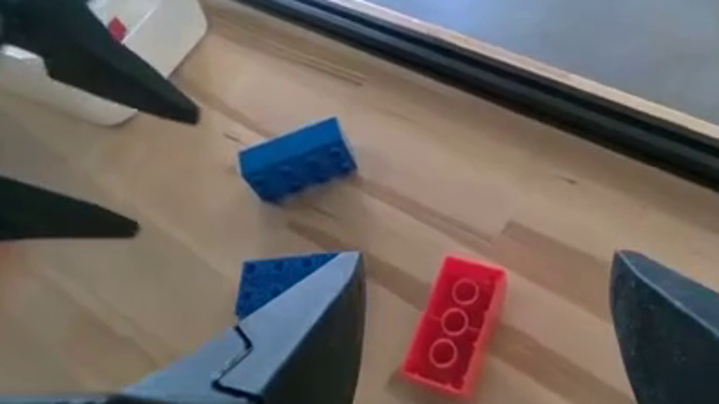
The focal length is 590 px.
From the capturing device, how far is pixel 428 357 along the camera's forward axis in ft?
0.919

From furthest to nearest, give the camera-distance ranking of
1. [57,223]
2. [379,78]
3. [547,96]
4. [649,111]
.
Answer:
[379,78], [547,96], [649,111], [57,223]

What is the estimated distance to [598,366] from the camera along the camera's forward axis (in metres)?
0.276

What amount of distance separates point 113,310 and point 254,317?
0.324m

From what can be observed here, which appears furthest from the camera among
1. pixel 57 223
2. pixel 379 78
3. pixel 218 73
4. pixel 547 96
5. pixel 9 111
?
pixel 9 111

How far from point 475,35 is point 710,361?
5.540ft

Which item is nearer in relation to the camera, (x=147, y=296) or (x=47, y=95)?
(x=147, y=296)

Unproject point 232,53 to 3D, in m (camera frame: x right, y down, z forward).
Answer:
(-0.098, -0.118, 0.476)

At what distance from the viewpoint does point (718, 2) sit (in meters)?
1.486

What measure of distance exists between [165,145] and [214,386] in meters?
0.399

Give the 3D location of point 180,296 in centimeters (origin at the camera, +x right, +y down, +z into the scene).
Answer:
(-10.4, 5.5, 36.5)

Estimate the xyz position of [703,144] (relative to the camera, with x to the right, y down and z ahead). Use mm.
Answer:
(192, -32, 303)

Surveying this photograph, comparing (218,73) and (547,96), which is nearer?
(547,96)

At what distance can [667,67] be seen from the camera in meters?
1.412

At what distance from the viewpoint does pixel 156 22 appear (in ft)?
1.475

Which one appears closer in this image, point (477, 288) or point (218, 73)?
point (477, 288)

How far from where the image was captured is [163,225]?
1.309 feet

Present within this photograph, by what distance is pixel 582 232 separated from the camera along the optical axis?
314 millimetres

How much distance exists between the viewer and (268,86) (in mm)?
443

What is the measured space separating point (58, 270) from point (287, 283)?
0.561ft

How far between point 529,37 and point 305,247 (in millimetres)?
1433

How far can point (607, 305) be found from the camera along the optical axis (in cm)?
28.9

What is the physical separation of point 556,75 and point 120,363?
31.3 centimetres
